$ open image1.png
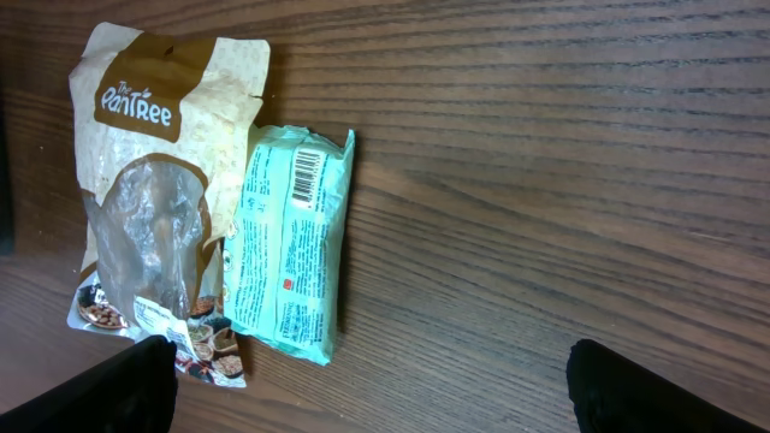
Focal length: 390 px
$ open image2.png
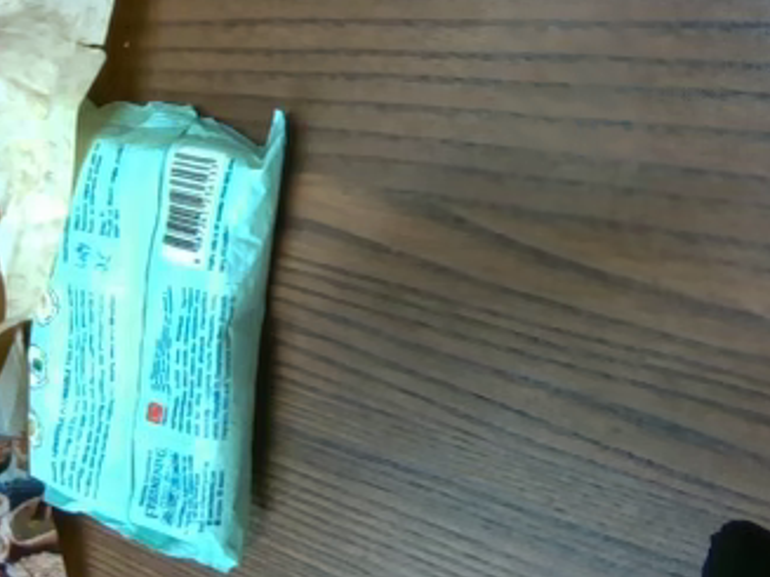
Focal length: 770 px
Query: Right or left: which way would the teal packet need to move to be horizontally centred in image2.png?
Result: right
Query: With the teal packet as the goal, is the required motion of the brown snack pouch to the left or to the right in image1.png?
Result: right
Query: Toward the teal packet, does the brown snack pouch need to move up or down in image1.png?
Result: down
